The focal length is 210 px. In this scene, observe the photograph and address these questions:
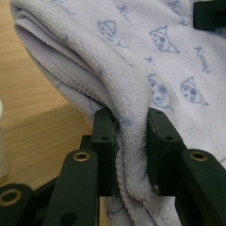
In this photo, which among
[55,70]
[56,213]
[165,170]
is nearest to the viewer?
[56,213]

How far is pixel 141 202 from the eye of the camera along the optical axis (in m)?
0.09

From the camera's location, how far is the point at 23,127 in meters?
0.20

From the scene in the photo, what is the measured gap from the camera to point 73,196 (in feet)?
0.17

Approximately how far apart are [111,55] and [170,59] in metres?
0.09

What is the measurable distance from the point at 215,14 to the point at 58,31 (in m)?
0.15

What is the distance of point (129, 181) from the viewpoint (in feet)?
0.29

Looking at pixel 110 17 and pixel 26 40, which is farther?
pixel 110 17

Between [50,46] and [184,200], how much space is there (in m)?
0.09

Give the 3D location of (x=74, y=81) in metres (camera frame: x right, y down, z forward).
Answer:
(-0.019, -0.016, 0.100)

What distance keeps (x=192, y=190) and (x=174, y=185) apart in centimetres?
1.9

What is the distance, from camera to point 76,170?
6.2 centimetres

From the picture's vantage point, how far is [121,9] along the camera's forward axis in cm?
16.2

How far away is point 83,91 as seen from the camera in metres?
0.11

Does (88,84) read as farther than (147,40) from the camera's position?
No

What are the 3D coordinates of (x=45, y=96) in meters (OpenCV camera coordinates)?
(-0.078, -0.019, 0.233)

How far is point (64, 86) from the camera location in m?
0.11

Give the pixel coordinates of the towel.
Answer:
[172, 76]
